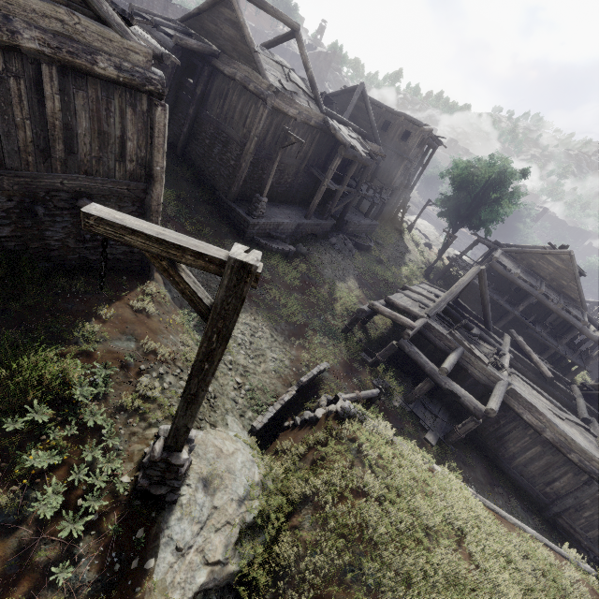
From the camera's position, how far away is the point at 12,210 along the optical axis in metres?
6.40

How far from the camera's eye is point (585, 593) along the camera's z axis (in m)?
7.00

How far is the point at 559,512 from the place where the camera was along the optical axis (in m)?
13.1

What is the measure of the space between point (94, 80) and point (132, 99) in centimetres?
72

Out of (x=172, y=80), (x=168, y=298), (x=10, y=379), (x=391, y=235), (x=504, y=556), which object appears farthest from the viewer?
(x=391, y=235)

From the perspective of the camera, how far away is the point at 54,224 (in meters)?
7.12

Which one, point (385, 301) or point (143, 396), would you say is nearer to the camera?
point (143, 396)

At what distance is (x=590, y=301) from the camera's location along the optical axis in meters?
37.8

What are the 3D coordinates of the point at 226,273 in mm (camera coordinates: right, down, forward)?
(-675, -239, 2785)

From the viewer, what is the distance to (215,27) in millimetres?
15898

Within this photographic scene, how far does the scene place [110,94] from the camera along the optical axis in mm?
6266

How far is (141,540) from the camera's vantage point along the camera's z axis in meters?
4.57

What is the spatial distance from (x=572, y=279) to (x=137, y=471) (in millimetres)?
34724

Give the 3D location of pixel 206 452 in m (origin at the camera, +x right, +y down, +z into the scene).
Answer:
(-1.89, 3.11, 6.08)

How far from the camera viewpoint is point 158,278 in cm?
1034

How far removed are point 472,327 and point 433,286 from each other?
5.60 meters

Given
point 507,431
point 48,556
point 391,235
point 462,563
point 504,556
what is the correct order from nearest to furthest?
point 48,556 → point 462,563 → point 504,556 → point 507,431 → point 391,235

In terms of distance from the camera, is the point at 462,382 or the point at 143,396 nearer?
the point at 143,396

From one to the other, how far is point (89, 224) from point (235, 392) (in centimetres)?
818

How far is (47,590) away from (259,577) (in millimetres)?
3005

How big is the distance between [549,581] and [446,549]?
3.14 m

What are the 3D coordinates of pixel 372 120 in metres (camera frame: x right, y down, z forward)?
(6.13, -15.16, 25.33)

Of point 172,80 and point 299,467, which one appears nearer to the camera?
point 299,467
